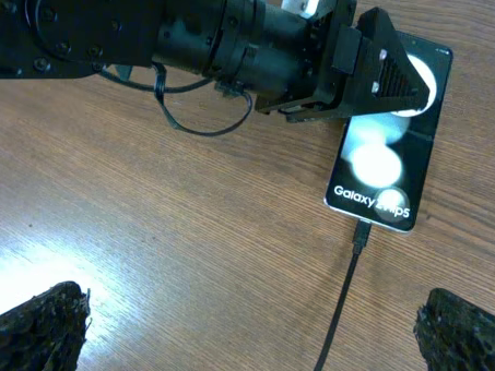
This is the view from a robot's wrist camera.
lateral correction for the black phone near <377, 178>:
Right.
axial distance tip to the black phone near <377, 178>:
18.5cm.
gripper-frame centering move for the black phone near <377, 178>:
9.5cm to the right, then 5.0cm down.
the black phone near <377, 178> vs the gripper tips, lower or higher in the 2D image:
Higher.
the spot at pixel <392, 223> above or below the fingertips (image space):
Above.
